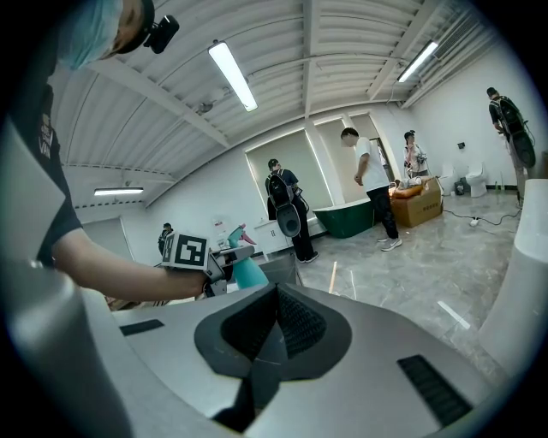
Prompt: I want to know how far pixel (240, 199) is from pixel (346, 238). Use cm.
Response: 249.7 centimetres.

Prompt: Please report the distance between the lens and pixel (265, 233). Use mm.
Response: 2615 millimetres.

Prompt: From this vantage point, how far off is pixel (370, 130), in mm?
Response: 2526 millimetres.

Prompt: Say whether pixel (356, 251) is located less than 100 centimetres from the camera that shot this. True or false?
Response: False.

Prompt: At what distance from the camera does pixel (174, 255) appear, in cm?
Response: 18.1 centimetres.

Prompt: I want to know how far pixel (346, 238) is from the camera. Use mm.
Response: 2257 millimetres.

